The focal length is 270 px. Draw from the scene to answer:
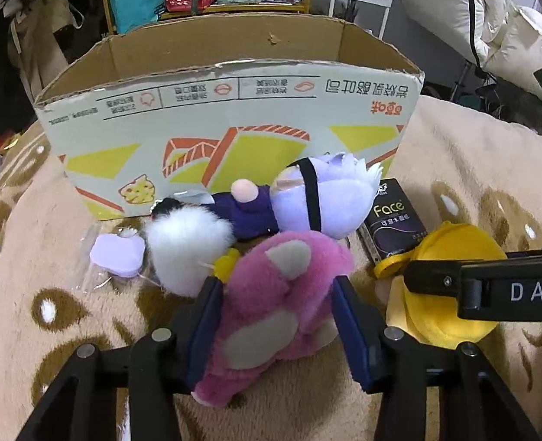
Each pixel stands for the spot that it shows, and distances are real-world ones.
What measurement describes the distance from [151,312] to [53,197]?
169 millimetres

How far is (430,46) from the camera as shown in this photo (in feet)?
3.213

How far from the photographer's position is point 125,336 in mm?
143

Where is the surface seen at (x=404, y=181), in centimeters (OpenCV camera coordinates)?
(13.0, -3.7, 23.6)

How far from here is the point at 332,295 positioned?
0.110m

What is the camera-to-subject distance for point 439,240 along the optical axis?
0.147m

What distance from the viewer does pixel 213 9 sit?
65.3 cm

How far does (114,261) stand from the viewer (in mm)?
156

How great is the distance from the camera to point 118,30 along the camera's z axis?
60.9cm

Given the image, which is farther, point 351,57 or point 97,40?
point 97,40

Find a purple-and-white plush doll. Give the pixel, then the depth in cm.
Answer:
(315, 200), 12.9 cm

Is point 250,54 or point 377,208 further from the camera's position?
point 250,54

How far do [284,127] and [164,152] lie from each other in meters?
0.073

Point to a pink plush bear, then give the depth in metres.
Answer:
(276, 304), 0.107 metres

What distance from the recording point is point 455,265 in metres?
0.108

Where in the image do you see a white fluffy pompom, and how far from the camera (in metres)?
[186,247], 0.139 metres

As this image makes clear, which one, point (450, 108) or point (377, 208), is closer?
point (377, 208)

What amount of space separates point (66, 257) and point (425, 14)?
1.042 meters

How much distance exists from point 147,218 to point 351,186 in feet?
0.490

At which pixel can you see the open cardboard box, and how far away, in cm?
(228, 118), 13.8 cm

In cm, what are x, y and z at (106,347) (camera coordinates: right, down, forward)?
(-10.7, 8.3, 13.6)
